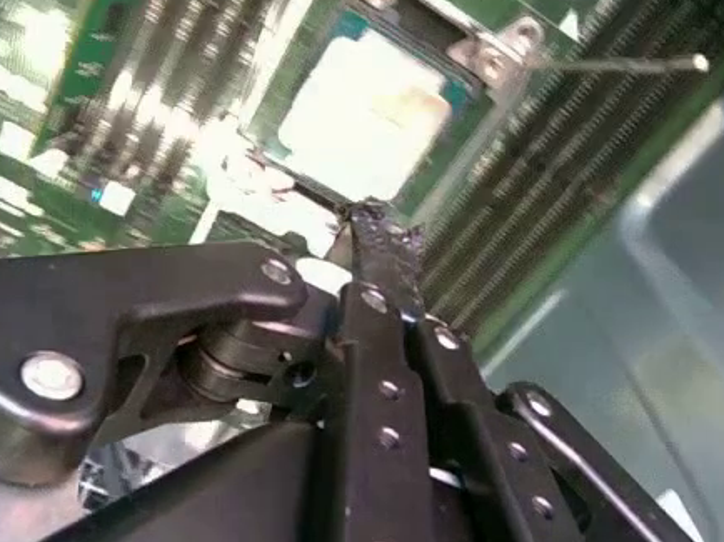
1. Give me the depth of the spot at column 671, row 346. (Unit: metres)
0.185 m
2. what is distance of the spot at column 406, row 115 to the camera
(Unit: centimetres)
21.0 cm
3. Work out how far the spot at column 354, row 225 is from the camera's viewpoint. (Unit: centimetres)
15.8 cm
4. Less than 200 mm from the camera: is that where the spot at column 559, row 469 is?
yep
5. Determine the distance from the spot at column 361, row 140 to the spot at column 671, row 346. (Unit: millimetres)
108 mm
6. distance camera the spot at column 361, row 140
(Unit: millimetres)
213 mm
